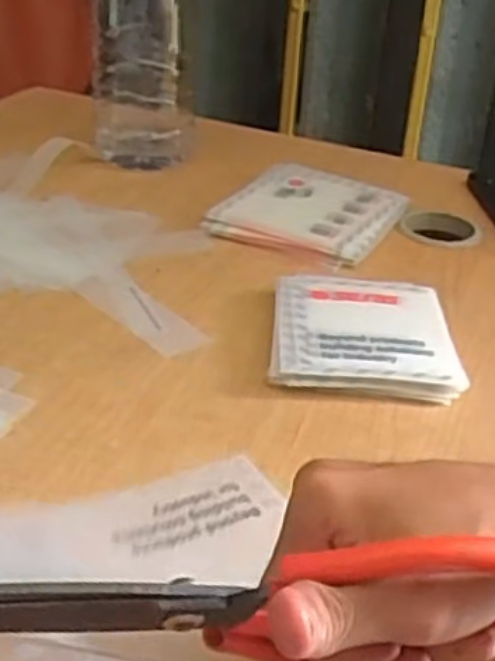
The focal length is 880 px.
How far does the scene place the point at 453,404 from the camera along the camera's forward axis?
47.0 cm

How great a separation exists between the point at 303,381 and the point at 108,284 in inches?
6.44

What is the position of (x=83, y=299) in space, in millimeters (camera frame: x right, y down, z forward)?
(-100, -20, 554)

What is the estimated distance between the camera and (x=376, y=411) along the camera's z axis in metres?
0.467

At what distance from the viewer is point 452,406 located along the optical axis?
47.0 centimetres

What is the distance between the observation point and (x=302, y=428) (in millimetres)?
448

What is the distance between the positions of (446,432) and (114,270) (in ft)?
0.820

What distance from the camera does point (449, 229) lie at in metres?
0.702

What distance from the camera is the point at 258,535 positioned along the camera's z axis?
38.6cm

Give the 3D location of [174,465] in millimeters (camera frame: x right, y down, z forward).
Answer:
(-33, 63, 420)

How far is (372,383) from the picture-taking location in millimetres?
471

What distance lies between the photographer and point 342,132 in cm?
118.0

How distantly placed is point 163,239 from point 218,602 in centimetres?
39.4

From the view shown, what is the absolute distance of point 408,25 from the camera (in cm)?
112.7

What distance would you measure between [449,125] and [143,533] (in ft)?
2.699

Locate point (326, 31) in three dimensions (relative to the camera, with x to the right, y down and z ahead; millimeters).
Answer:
(100, -373, 1081)

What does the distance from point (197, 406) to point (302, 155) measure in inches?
15.26

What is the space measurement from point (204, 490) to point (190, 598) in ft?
0.503
